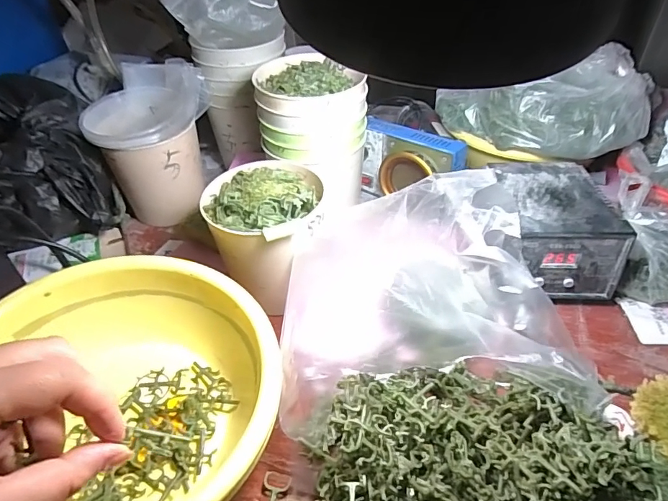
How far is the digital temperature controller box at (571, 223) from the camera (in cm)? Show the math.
Endpoints: (490, 165), (611, 299)
Real size ≈ 18.9 cm
Size in the image = √((611 − 490)² + (299 − 165)²) = 181 px
Focal length ≈ 450 px
Depth = focal length × real size ÷ size in the image = 450 × 18.9 ÷ 181 = 47.0 cm
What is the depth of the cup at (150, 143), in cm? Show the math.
Endpoints: (146, 63), (146, 224)
Real size ≈ 20.1 cm
Size in the image = 224 − 63 = 161 px
Depth = focal length × real size ÷ size in the image = 450 × 20.1 ÷ 161 = 56.2 cm
